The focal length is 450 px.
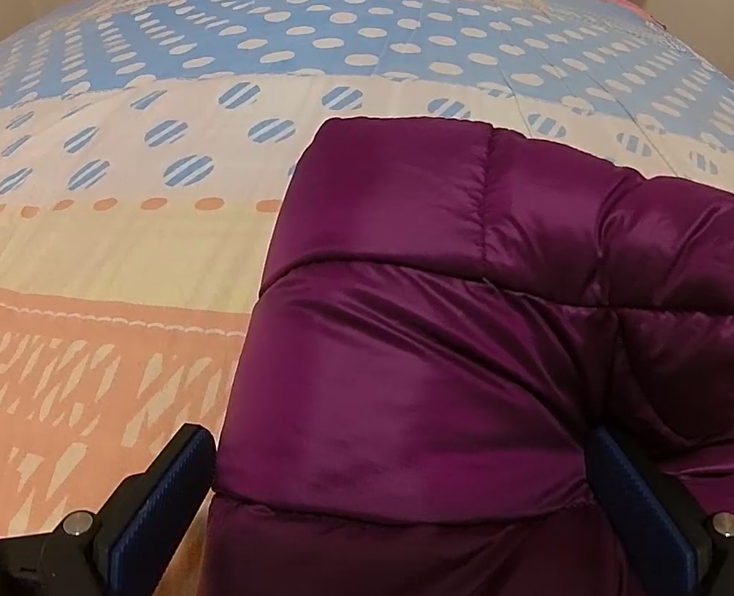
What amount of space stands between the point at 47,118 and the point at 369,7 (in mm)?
392

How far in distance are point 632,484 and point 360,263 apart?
0.071m

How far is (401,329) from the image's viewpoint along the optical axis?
0.271 ft

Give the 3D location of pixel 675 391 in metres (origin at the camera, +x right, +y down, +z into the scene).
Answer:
(0.064, 0.020, 0.076)

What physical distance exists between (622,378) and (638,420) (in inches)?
0.49

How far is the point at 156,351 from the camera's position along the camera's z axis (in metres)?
0.155

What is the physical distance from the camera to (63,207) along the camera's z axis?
21.3 centimetres

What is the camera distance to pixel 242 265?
18.5 cm

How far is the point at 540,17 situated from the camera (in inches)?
20.79

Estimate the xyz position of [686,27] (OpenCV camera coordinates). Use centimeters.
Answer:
(117.9, -102.9, 114.5)

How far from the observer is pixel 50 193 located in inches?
8.74

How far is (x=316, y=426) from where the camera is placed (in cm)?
8.1

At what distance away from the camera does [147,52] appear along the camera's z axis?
0.383m

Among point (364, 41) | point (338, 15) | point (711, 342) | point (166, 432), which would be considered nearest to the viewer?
point (711, 342)

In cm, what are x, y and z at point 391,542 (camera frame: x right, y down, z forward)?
(0.4, 4.5, 7.4)

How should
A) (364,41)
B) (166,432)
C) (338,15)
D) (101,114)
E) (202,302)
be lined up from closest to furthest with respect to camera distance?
(166,432), (202,302), (101,114), (364,41), (338,15)

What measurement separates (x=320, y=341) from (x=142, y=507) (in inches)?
1.92

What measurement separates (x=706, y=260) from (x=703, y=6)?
186.8cm

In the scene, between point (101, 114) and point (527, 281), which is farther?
point (101, 114)

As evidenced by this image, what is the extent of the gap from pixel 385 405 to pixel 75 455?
0.119m

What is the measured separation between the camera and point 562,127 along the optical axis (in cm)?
28.5

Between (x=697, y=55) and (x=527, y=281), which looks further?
(x=697, y=55)

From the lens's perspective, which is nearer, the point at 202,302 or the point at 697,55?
the point at 202,302
